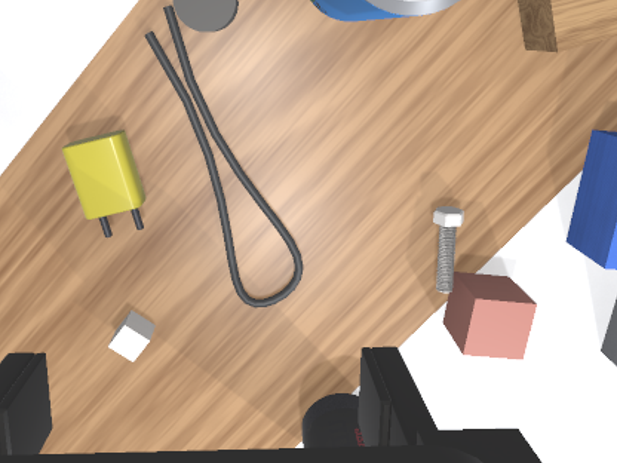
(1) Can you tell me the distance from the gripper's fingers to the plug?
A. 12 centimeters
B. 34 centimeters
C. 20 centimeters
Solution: C. 20 centimeters
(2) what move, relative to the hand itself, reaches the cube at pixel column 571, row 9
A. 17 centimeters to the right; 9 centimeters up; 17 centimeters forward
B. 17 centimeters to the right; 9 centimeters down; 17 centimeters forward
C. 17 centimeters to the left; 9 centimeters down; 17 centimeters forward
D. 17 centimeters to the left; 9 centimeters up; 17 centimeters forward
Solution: A. 17 centimeters to the right; 9 centimeters up; 17 centimeters forward
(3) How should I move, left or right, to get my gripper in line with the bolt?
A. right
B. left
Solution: A. right
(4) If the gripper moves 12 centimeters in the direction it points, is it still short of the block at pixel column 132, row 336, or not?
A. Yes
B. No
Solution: A. Yes
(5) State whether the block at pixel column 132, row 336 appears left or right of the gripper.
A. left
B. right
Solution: A. left
